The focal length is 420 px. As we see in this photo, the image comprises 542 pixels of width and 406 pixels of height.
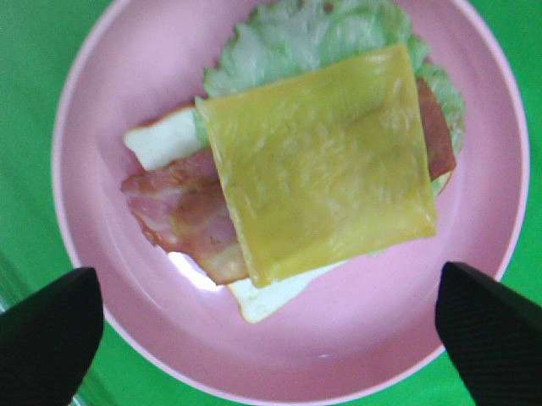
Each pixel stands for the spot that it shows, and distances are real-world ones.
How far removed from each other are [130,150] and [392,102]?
120mm

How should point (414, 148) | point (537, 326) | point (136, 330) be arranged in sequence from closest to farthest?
point (537, 326) → point (414, 148) → point (136, 330)

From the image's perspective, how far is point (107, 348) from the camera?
9.01 inches

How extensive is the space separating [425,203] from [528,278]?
0.109 meters

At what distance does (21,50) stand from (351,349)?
217mm

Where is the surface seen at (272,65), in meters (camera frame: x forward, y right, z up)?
(0.174, 0.001, 0.049)

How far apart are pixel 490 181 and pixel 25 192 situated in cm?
22.6

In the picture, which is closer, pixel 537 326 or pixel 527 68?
pixel 537 326

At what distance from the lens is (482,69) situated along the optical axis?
7.19 inches

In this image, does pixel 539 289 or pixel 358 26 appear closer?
pixel 358 26

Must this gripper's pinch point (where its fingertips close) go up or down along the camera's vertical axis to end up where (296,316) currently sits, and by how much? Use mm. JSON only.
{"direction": "down", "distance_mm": 38}

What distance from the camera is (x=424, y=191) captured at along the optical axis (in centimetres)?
16.9

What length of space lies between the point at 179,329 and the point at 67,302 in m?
0.118

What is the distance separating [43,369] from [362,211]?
0.395 ft

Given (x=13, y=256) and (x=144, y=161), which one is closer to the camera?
(x=144, y=161)

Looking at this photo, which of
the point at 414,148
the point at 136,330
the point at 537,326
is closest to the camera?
the point at 537,326

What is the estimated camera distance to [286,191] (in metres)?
0.167

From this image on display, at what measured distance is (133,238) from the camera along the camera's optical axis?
206 millimetres

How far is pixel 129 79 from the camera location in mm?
189

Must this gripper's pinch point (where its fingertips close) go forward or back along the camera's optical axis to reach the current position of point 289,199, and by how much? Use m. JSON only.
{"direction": "forward", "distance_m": 0.046}

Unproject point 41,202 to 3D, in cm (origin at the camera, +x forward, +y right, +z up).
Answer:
(21.2, -11.5, -0.9)

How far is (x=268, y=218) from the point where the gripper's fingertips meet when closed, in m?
0.051

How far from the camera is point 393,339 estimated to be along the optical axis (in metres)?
0.215

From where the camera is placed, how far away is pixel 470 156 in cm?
20.2

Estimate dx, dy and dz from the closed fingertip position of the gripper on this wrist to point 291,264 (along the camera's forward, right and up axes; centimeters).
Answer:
(5.2, 0.9, -0.1)

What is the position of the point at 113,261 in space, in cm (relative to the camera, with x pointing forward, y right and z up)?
(19.8, -7.3, -3.6)

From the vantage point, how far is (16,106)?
0.661 ft
